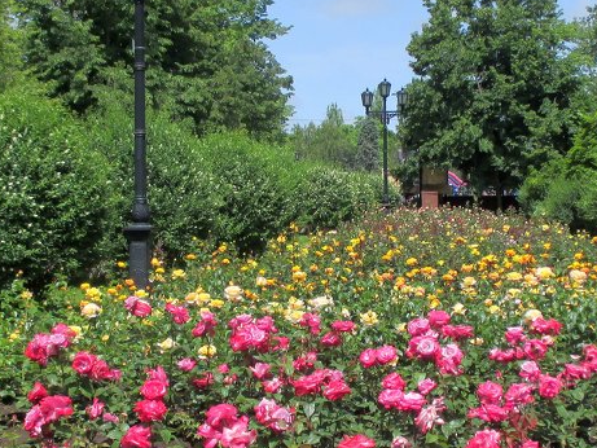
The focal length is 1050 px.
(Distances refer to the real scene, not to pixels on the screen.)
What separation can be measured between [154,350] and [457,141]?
41.1 meters

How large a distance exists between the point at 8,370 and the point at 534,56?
140ft

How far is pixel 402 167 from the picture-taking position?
56.0m

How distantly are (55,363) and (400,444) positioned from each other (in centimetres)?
234

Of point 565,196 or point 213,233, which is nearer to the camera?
point 213,233

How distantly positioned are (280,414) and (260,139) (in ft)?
138

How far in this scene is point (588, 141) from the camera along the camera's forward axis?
3201 centimetres

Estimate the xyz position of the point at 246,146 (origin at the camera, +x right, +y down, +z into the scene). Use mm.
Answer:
(-1153, -1725, 24093)

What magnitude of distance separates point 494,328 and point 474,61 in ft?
137

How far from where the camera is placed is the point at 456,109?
46658 mm

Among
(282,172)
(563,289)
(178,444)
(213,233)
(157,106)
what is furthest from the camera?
(157,106)

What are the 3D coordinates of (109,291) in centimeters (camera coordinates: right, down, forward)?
(-148, 54, 836)

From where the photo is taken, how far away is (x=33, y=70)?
98.8 feet

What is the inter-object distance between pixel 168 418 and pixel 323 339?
85 cm

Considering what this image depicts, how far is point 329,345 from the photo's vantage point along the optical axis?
5.25 metres

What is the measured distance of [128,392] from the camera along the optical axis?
5236 millimetres

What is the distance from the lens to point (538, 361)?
494cm

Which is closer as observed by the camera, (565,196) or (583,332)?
(583,332)

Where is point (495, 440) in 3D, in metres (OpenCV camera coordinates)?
(0.60, 0.66, 3.14)

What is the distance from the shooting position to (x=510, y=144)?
1809 inches

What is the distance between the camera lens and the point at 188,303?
20.8 ft

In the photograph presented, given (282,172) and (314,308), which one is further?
(282,172)

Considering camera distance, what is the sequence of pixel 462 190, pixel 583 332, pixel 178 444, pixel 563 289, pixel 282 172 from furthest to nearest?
pixel 462 190
pixel 282 172
pixel 563 289
pixel 583 332
pixel 178 444
